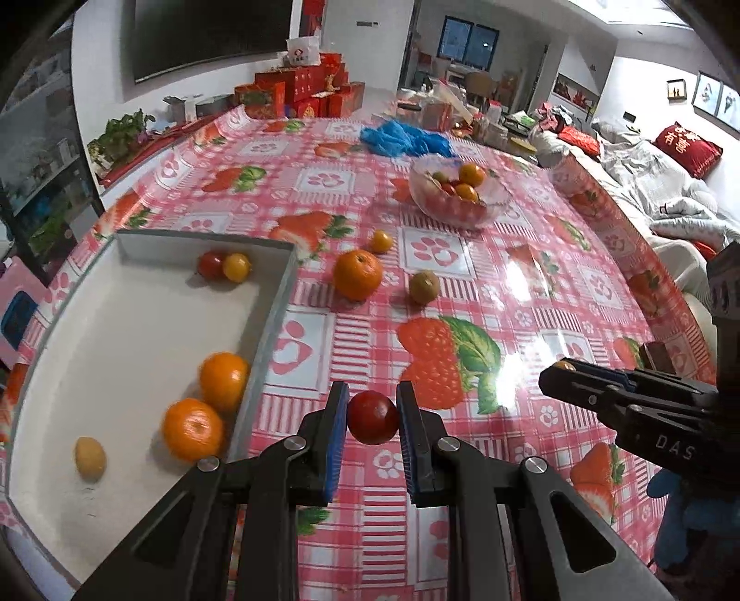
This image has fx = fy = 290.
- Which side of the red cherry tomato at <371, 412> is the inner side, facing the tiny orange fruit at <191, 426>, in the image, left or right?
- left
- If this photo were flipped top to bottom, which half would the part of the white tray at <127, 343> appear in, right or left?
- left
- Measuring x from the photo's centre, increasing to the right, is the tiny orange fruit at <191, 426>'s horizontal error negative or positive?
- negative
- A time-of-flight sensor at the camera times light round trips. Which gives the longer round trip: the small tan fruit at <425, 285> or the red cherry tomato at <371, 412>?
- the small tan fruit
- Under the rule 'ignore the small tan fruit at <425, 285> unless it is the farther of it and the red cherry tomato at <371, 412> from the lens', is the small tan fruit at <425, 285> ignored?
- no
